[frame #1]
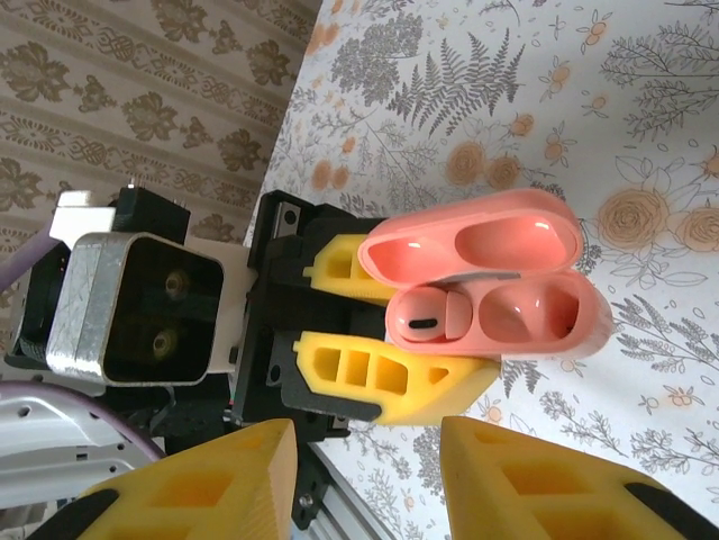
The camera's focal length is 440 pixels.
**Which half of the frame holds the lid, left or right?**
right

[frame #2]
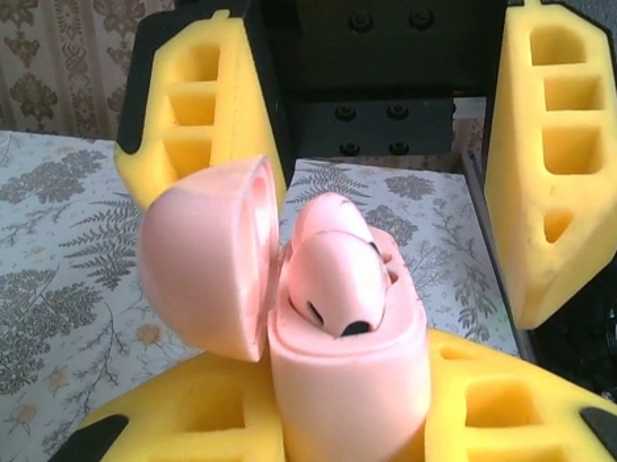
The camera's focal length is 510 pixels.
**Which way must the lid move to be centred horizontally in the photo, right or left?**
right

